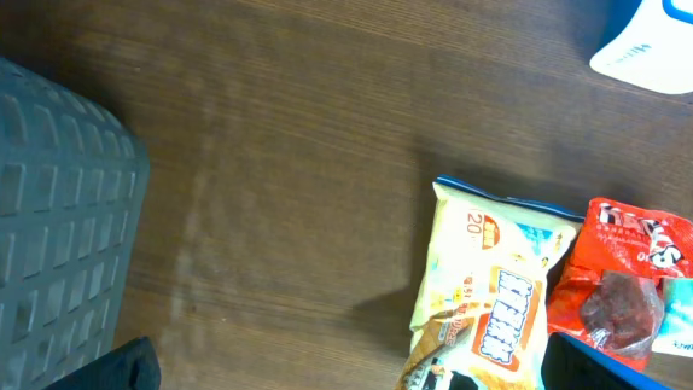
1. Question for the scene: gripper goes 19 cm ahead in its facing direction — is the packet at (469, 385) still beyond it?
no
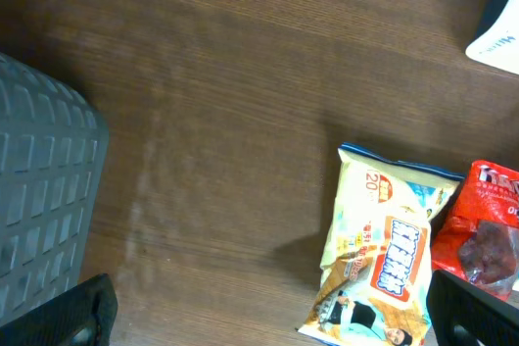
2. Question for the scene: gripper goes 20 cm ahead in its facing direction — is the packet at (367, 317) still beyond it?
no
